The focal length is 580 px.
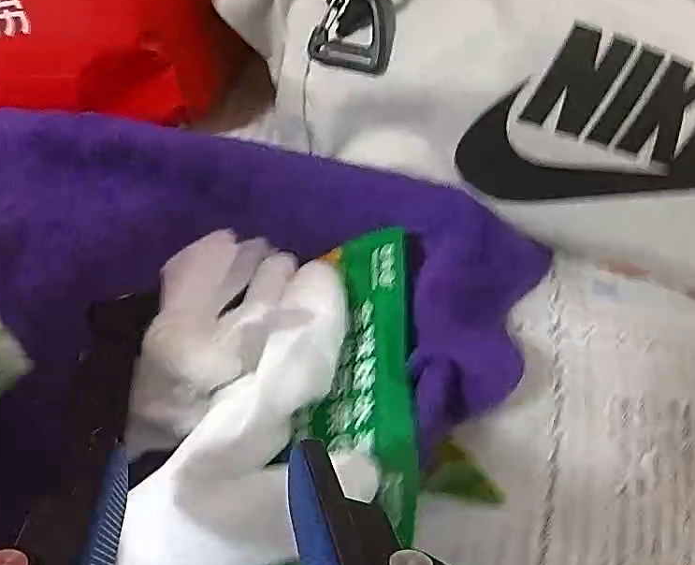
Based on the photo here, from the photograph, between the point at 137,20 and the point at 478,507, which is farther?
the point at 137,20

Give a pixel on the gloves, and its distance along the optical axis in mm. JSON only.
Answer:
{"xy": [243, 346], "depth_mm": 165}

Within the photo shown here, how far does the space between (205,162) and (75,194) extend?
76 millimetres

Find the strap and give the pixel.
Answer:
[112, 365]

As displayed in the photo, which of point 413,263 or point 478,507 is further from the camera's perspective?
point 413,263

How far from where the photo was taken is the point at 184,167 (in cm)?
24.3

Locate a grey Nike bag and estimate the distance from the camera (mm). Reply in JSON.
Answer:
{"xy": [617, 47], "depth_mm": 178}

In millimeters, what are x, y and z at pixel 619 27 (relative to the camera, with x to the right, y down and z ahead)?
(102, -89, 176)

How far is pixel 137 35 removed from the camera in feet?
0.763

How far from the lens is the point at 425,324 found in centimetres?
18.5

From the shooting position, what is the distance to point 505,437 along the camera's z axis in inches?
7.77

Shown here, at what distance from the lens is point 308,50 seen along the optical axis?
0.216 meters

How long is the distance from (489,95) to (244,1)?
4.79 inches

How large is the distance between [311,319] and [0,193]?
0.200 m

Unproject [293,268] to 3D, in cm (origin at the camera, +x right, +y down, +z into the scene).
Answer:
(-2.0, -0.5, 21.4)

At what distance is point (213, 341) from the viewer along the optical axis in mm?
166

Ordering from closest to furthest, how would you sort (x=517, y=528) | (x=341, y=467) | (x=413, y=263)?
1. (x=341, y=467)
2. (x=517, y=528)
3. (x=413, y=263)

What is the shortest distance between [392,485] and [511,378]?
54mm

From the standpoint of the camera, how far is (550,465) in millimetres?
192

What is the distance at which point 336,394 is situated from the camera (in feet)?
0.590
